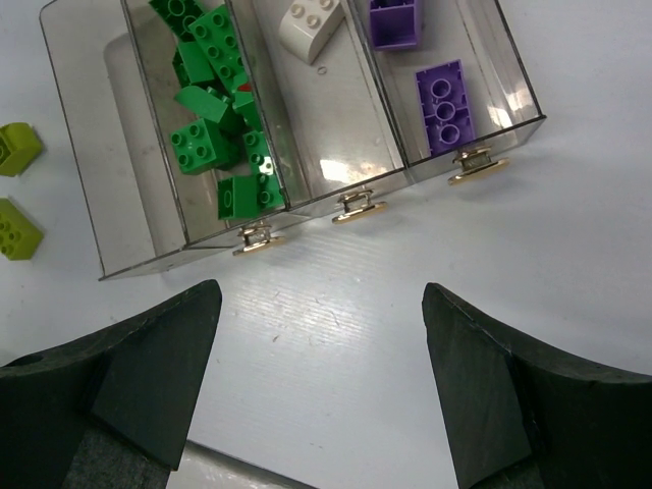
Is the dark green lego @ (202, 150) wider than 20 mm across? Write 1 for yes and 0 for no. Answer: 1
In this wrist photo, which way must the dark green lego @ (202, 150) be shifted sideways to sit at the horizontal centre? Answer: right
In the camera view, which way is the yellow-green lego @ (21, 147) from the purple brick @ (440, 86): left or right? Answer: left
